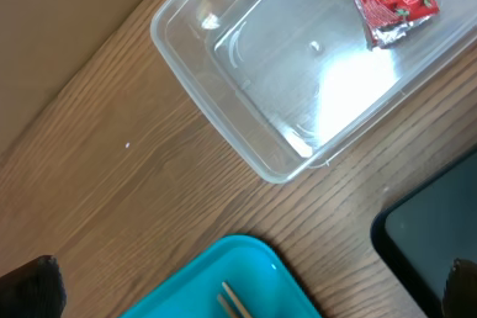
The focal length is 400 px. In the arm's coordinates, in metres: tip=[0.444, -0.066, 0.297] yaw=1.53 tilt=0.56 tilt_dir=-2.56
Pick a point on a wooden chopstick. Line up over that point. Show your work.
Wooden chopstick: at (221, 298)
Spot straight below the gripper: (362, 174)
Error right in the image: about -0.149 m
Error up in the image: about -0.142 m
Image right, in the arm's axes = (cos(yaw), sin(yaw)) = (cos(1.53), sin(1.53)) = (0.041, 0.999)
Image up, in the arm's axes = (-sin(yaw), cos(yaw)) = (-0.999, 0.041)
Move = error right * image right + error up * image up = -0.149 * (0.041, 0.999) + (-0.142) * (-0.999, 0.041) = (0.136, -0.155) m
Target = tip + move = (0.444, -0.066) + (0.136, -0.155) = (0.580, -0.221) m
Length of the move = sqrt(0.136^2 + (-0.155)^2) = 0.206 m
Lined up before moving (within 0.02 m)? 0.206 >= 0.02, so no
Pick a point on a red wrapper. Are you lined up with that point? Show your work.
Red wrapper: at (396, 4)
Spot straight below the gripper: (362, 174)
Error right in the image: about 0.031 m
Error up in the image: about 0.155 m
Image right, in the arm's axes = (cos(yaw), sin(yaw)) = (cos(1.53), sin(1.53)) = (0.041, 0.999)
Image up, in the arm's axes = (-sin(yaw), cos(yaw)) = (-0.999, 0.041)
Move = error right * image right + error up * image up = 0.031 * (0.041, 0.999) + 0.155 * (-0.999, 0.041) = (-0.154, 0.037) m
Target = tip + move = (0.444, -0.066) + (-0.154, 0.037) = (0.290, -0.029) m
Length of the move = sqrt((-0.154)^2 + 0.037^2) = 0.158 m
Lined up (within 0.02 m)? 0.158 >= 0.02, so no
